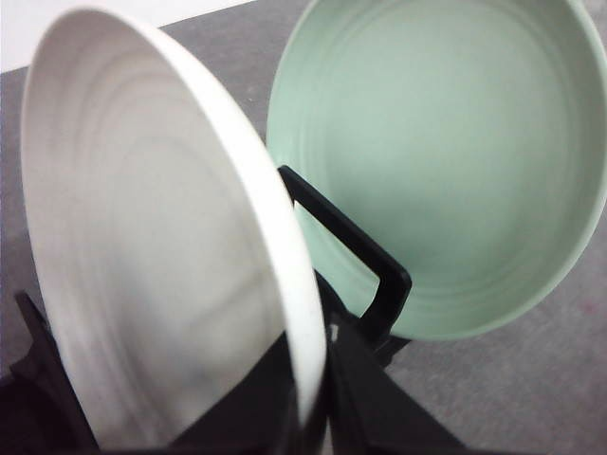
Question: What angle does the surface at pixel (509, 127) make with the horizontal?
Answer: 70°

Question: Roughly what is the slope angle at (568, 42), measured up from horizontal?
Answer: 75°

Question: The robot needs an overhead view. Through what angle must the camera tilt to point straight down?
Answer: 41°

